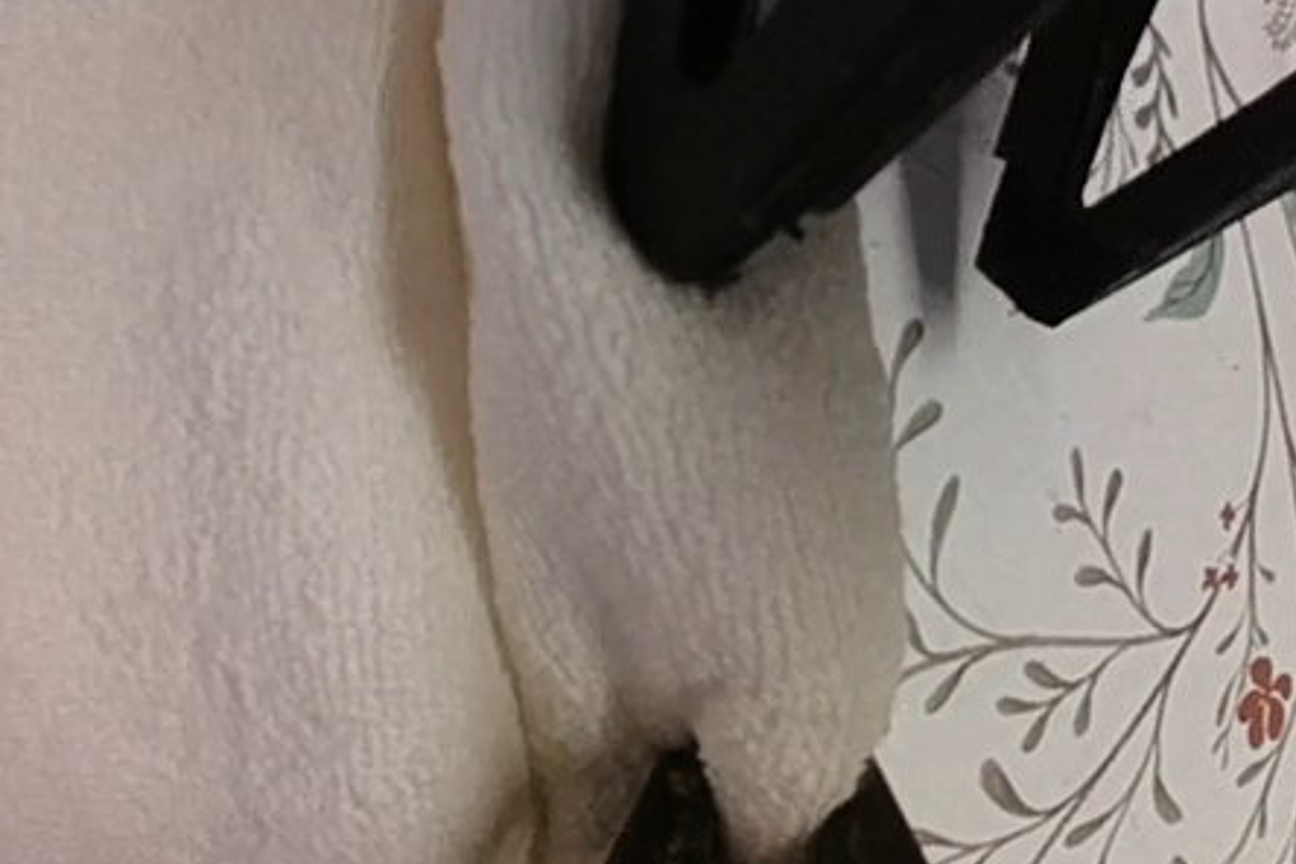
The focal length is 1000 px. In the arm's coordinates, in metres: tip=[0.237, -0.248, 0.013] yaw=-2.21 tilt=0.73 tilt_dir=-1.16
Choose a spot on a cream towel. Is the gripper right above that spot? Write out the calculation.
Cream towel: pixel (293, 579)
Where the gripper would land: (706, 748)
Offset right in the picture ≈ -0.047 m
Offset up in the picture ≈ 0.023 m
Picture right, in the arm's axes = (cos(yaw), sin(yaw)) = (cos(-2.21), sin(-2.21)) = (-0.597, -0.803)
Picture up, in the arm's axes = (-sin(yaw), cos(yaw)) = (0.803, -0.597)
Move = offset right × picture right + offset up × picture up = -0.047 × (-0.597, -0.803) + 0.023 × (0.803, -0.597) = (0.047, 0.024) m
New position = tip + move = (0.237, -0.248) + (0.047, 0.024) = (0.284, -0.224) m
Length of the move = √(0.047² + 0.024²) = 0.053 m
Lined up (within 0.02 m)? 0.053 ≥ 0.02, so no
